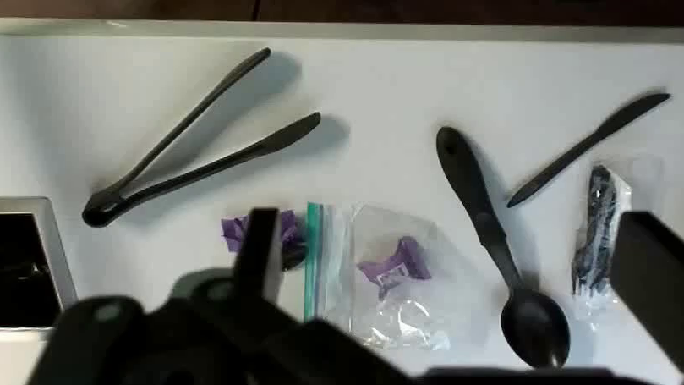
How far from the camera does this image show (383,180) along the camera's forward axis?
21.77 inches

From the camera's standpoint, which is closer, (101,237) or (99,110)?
(99,110)

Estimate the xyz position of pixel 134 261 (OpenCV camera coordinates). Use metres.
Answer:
(-0.201, 0.067, 0.598)

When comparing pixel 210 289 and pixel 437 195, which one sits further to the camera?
pixel 437 195

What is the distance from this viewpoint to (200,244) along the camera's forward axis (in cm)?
58.8

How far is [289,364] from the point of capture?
8.9cm

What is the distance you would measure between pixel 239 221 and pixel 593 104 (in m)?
0.323

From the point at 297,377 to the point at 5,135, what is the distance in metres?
0.511

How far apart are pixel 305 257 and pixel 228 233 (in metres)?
0.077

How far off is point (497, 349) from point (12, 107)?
537mm

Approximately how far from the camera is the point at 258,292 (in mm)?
122

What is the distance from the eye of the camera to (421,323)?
2.055 feet

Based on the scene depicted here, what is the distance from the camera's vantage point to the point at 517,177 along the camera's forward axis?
55.8 cm

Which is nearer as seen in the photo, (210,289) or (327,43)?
(210,289)

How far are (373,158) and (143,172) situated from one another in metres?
0.199

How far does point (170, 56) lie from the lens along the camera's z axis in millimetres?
474

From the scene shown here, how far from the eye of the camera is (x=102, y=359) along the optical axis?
0.316 ft

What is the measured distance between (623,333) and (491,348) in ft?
0.468

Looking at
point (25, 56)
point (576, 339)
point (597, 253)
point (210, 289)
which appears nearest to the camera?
point (210, 289)

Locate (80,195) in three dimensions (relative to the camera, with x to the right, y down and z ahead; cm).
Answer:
(-23.3, 0.2, 54.9)

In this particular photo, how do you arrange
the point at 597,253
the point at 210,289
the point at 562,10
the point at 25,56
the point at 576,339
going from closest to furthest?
the point at 210,289
the point at 25,56
the point at 562,10
the point at 597,253
the point at 576,339

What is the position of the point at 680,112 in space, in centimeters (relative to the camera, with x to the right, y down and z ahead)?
(28.4, -6.8, 52.8)

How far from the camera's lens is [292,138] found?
1.660 ft
